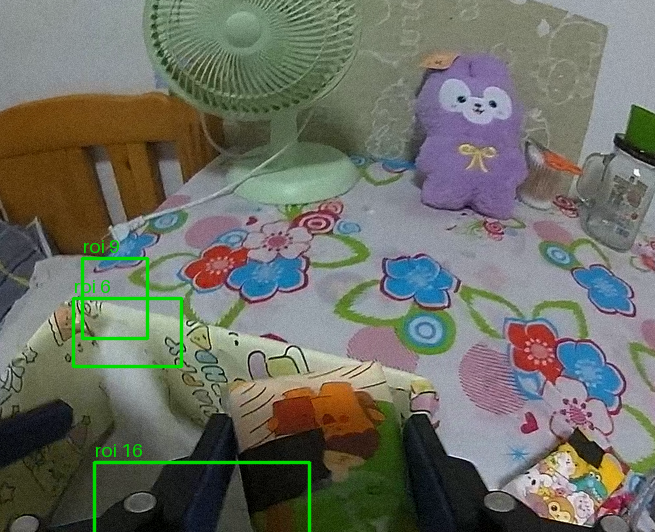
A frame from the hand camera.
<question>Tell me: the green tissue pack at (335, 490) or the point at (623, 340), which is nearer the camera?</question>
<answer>The green tissue pack at (335, 490), I think.</answer>
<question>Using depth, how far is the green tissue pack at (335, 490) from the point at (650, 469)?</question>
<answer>About 27.6 centimeters.</answer>
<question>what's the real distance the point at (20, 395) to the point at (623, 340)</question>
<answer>About 46.3 centimeters, straight-line.</answer>
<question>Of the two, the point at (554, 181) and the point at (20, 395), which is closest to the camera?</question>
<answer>It looks like the point at (20, 395) is nearer.</answer>
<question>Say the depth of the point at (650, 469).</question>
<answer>Roughly 19.9 centimeters.</answer>
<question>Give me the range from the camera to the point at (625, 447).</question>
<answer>I'd estimate 21.8 centimeters.</answer>
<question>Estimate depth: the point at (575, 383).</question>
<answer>Roughly 26.9 centimeters.</answer>
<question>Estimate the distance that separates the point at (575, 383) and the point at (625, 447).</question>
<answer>About 6.9 centimeters.</answer>
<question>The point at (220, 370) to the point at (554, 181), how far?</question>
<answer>About 49.3 centimeters, straight-line.</answer>
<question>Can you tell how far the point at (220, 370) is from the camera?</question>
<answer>About 18.2 centimeters.</answer>
